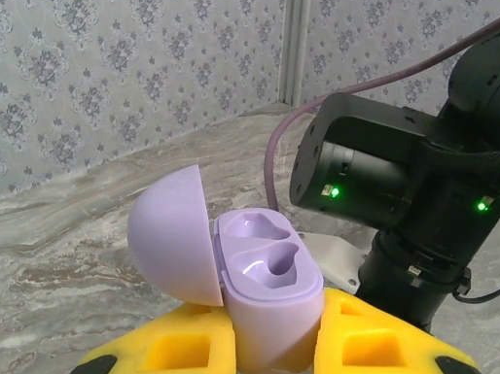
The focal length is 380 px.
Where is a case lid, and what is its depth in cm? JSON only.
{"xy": [169, 240], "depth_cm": 6.9}
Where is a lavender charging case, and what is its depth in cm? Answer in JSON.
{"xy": [256, 269], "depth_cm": 8.4}
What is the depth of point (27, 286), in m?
0.41
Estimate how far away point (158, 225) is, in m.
0.07
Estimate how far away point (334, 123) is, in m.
0.20
